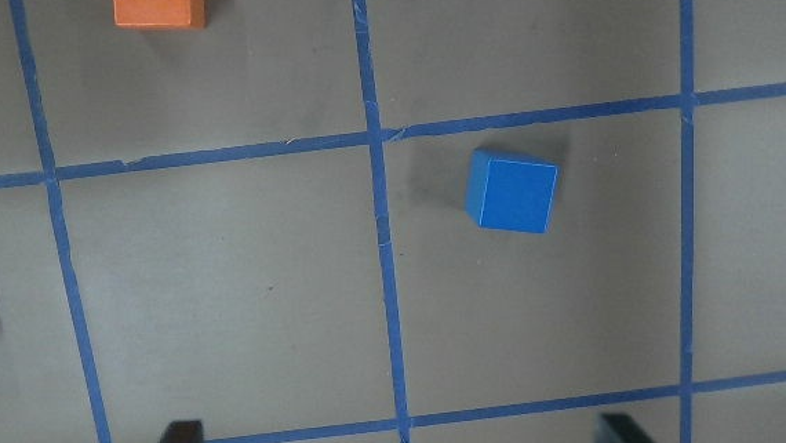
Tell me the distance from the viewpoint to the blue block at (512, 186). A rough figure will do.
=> Approximately 45 centimetres.
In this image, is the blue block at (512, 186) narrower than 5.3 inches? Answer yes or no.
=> Yes.
